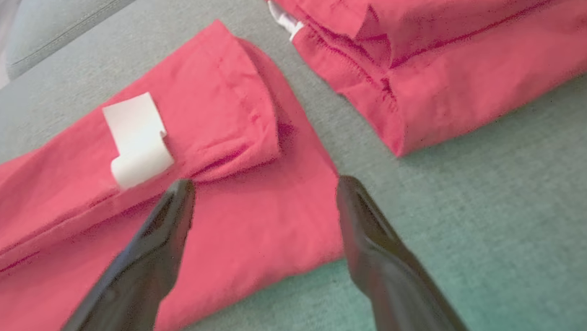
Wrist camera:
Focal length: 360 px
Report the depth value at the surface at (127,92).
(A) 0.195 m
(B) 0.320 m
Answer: (A) 0.195 m
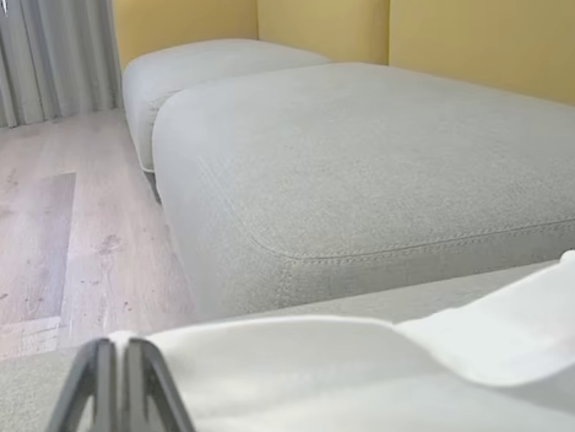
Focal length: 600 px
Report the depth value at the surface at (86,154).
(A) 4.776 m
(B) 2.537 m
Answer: (B) 2.537 m
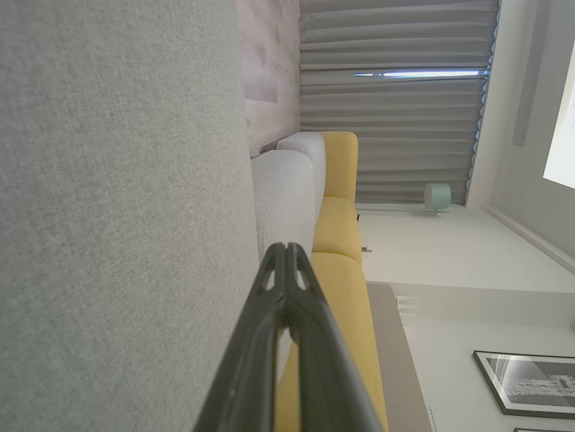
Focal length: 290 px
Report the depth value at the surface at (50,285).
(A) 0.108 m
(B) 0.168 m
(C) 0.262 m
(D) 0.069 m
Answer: (A) 0.108 m
